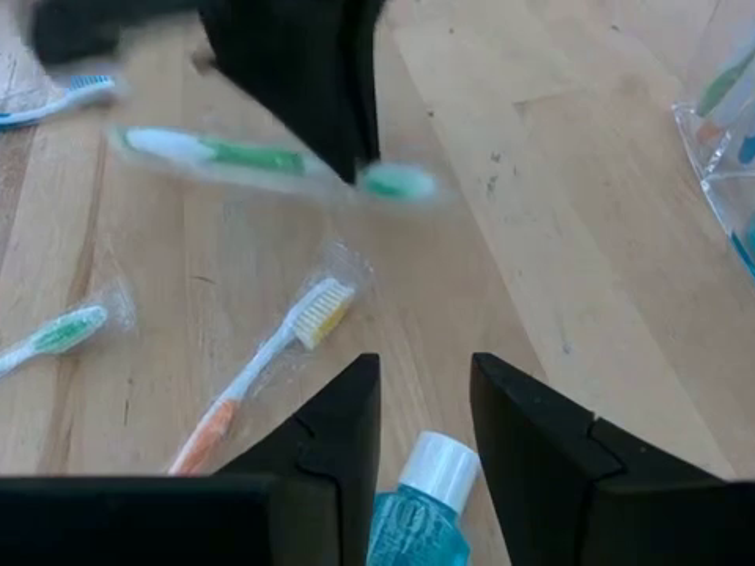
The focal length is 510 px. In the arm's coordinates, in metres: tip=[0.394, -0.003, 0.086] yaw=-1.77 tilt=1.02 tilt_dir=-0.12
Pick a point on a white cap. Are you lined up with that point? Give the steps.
White cap: at (441, 467)
Going straight down, the gripper lands at: (434, 468)
Offset right in the image ≈ 0.002 m
Offset up in the image ≈ 0.000 m
Image right, in the arm's axes = (cos(yaw), sin(yaw)) = (cos(-1.77), sin(-1.77)) = (-0.198, -0.980)
Image up, in the arm's axes = (-sin(yaw), cos(yaw)) = (0.980, -0.198)
Move = offset right · image right + offset up · image up = 0.002 · (-0.198, -0.980) + 0.000 · (0.980, -0.198) = (0.000, -0.002) m
Goal = tip + move = (0.394, -0.003) + (0.000, -0.002) = (0.394, -0.005) m
Distance to move = √(0.000² + (-0.002)²) = 0.002 m
Lined up (within 0.02 m)? 0.002 < 0.02, so yes
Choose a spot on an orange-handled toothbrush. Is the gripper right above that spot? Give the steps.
Orange-handled toothbrush: at (236, 389)
Going straight down, the gripper lands at: (434, 468)
Offset right in the image ≈ -0.077 m
Offset up in the image ≈ 0.038 m
Image right, in the arm's axes = (cos(yaw), sin(yaw)) = (cos(-1.77), sin(-1.77)) = (-0.198, -0.980)
Image up, in the arm's axes = (-sin(yaw), cos(yaw)) = (0.980, -0.198)
Move = offset right · image right + offset up · image up = -0.077 · (-0.198, -0.980) + 0.038 · (0.980, -0.198) = (0.052, 0.068) m
Goal = tip + move = (0.394, -0.003) + (0.052, 0.068) = (0.446, 0.065) m
Distance to move = √(0.052² + 0.068²) = 0.086 m
Lined up (within 0.02 m)? 0.086 ≥ 0.02, so no
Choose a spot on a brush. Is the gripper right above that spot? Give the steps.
Brush: at (263, 161)
Going straight down, the gripper lands at: (434, 468)
Offset right in the image ≈ -0.082 m
Offset up in the image ≈ 0.170 m
Image right, in the arm's axes = (cos(yaw), sin(yaw)) = (cos(-1.77), sin(-1.77)) = (-0.198, -0.980)
Image up, in the arm's axes = (-sin(yaw), cos(yaw)) = (0.980, -0.198)
Move = offset right · image right + offset up · image up = -0.082 · (-0.198, -0.980) + 0.170 · (0.980, -0.198) = (0.183, 0.047) m
Goal = tip + move = (0.394, -0.003) + (0.183, 0.047) = (0.577, 0.044) m
Distance to move = √(0.183² + 0.047²) = 0.189 m
Lined up (within 0.02 m)? 0.189 ≥ 0.02, so no
